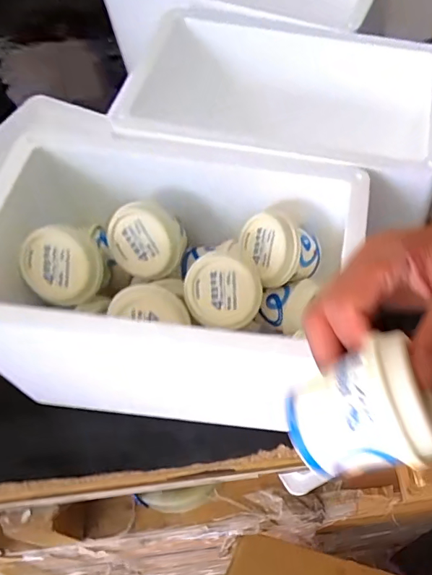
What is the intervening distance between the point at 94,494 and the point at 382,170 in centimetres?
44.8

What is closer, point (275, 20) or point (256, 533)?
point (256, 533)

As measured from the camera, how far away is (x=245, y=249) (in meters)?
0.494

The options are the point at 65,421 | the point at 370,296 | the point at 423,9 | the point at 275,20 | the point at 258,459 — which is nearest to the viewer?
the point at 370,296

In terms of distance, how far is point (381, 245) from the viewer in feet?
0.798

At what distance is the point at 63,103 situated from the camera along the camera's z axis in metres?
0.808

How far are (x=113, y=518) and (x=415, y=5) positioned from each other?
42.62 inches

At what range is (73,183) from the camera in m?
0.560

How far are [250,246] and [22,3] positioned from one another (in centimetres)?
77.3

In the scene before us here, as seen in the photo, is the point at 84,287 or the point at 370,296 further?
the point at 84,287

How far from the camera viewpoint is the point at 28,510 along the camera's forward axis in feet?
1.641

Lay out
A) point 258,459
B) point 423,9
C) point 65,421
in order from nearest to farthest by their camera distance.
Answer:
point 258,459 < point 65,421 < point 423,9

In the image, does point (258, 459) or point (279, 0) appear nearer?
point (258, 459)

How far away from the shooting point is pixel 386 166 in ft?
1.511

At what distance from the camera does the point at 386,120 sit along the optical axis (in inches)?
24.67

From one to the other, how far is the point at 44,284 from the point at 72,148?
0.448 feet

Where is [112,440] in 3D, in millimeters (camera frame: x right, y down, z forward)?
(-109, 174, 504)

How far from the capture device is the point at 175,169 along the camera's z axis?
0.512 m

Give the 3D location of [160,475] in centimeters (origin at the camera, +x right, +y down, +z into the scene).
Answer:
(-5.7, 20.3, 46.6)

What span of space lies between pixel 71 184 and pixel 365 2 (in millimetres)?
468

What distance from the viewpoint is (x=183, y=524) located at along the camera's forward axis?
0.539 metres

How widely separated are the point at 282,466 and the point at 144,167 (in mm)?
336

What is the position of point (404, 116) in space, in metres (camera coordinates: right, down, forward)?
(0.248, -0.205, 0.618)
